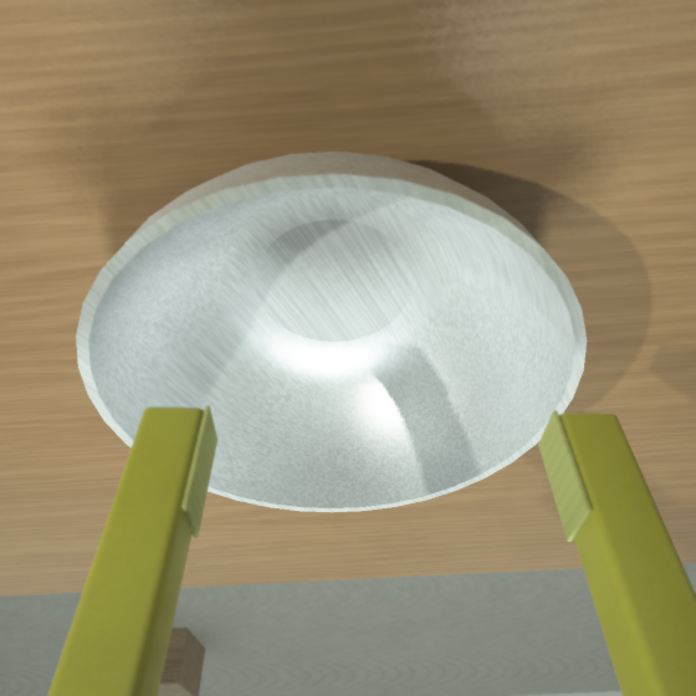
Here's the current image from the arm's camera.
Q: Determine whether the bowl located at [337, 331] is located at a distance greater than 10 centimetres from the camera. Answer yes or no.
A: Yes.
Q: Determine whether the spot at [332, 105] is located at a distance greater than 20 centimetres from the camera. Answer yes or no.
A: No.
Q: Determine whether the spot at [680, 59] is located at a distance greater than 10 centimetres from the camera. Answer yes or no.
A: Yes.
